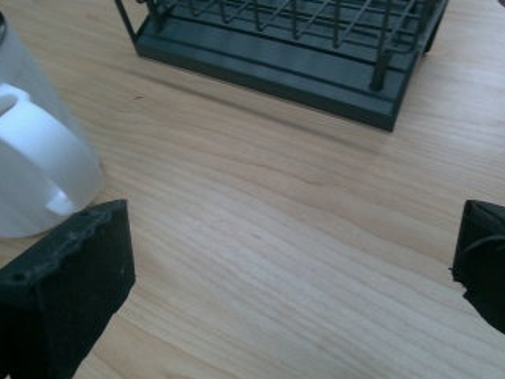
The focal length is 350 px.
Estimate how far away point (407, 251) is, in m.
0.18
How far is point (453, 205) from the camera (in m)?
0.19
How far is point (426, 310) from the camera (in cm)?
16.3
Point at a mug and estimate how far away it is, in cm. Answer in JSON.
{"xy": [16, 176], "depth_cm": 16.8}
